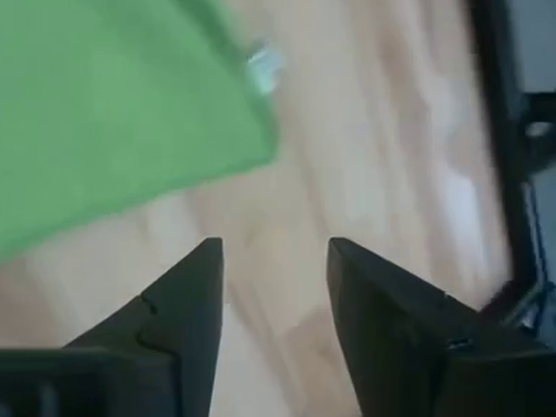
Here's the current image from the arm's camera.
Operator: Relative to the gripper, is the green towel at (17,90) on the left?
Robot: Yes.
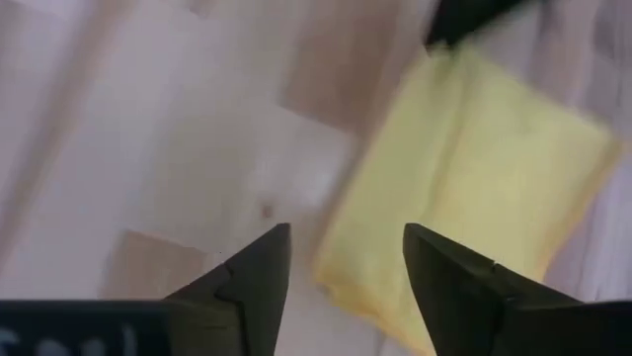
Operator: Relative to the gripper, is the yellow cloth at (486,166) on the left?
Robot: No.
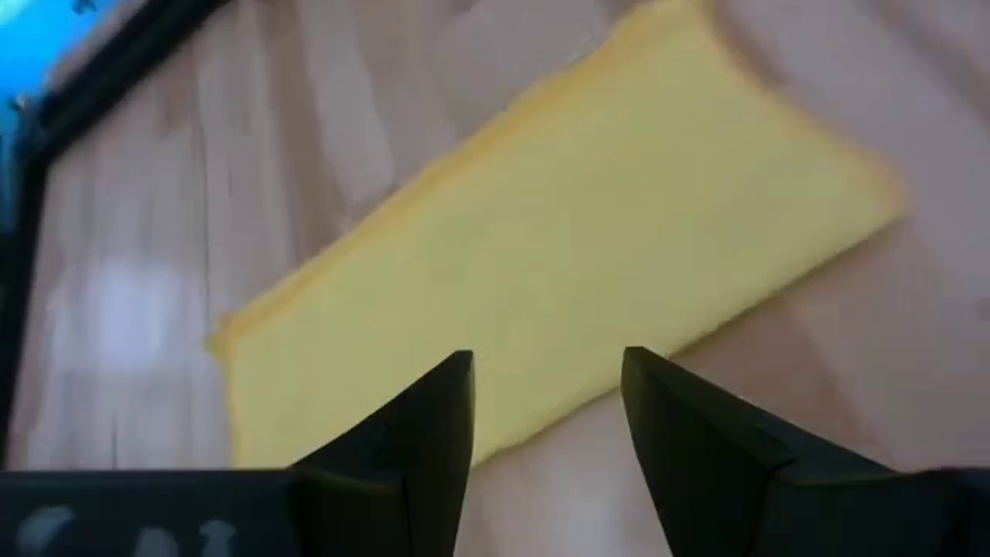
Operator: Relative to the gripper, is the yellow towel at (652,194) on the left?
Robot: No.
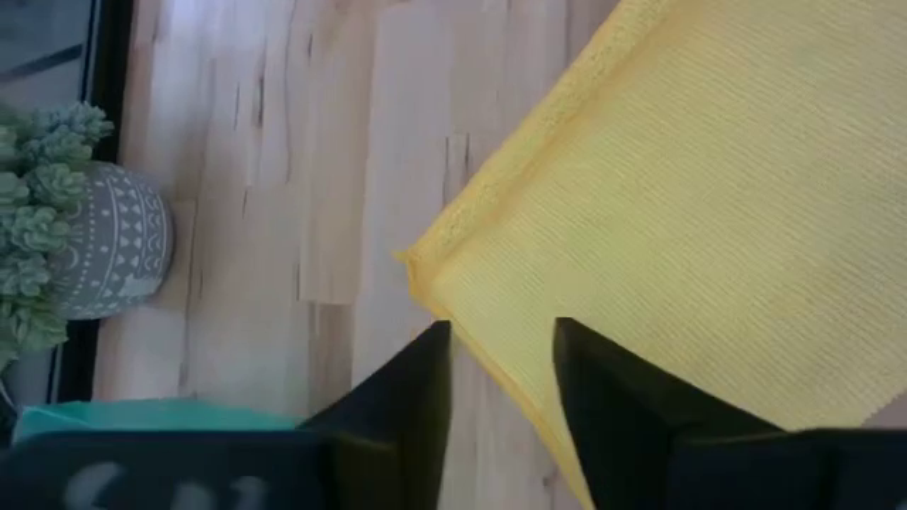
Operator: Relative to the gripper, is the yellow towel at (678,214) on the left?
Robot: No.
